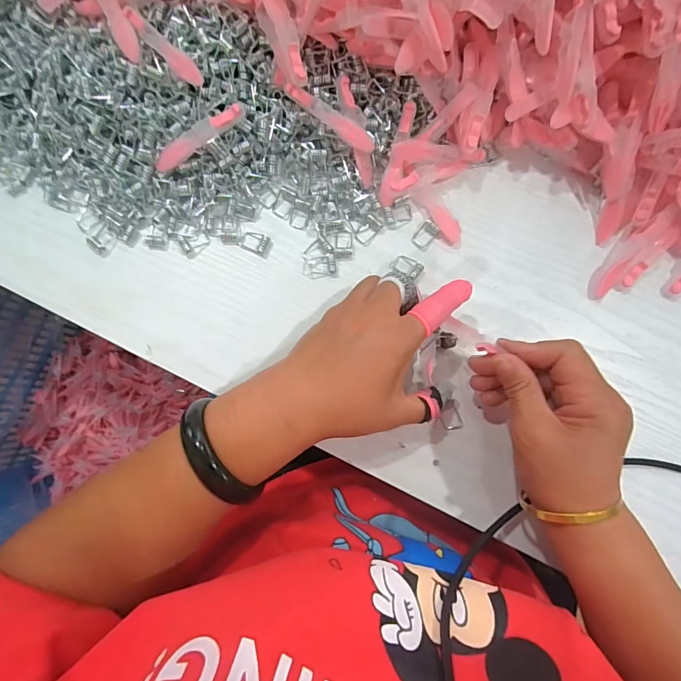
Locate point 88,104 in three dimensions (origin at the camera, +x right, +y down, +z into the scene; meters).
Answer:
(-0.188, -0.177, 0.306)

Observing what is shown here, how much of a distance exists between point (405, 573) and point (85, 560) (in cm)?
18.2

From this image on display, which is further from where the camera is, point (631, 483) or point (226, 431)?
point (631, 483)

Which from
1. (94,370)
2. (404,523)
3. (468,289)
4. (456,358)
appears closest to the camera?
(468,289)

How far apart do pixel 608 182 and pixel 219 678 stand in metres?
0.389

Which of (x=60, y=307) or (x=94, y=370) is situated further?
(x=94, y=370)

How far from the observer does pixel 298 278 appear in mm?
319

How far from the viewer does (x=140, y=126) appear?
0.309m

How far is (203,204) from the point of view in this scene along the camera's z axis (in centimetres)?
32.2

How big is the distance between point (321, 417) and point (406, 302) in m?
0.095

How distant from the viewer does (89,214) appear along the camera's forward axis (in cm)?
32.6

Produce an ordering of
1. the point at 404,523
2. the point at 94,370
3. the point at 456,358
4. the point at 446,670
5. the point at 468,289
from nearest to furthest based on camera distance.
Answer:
the point at 446,670, the point at 468,289, the point at 456,358, the point at 404,523, the point at 94,370

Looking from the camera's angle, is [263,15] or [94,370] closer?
[263,15]

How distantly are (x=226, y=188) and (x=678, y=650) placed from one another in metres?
0.404

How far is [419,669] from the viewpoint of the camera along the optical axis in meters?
0.191

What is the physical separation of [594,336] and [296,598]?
27.6 centimetres

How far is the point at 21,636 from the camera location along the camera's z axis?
7.03 inches

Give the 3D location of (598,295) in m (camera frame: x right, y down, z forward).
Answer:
(0.200, -0.035, 0.318)

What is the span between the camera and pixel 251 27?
30.9 cm

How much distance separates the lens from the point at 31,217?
326 millimetres

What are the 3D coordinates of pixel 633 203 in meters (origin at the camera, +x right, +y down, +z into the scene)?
(0.226, -0.105, 0.316)

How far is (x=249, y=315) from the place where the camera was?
0.313 metres

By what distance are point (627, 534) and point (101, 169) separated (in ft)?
1.419
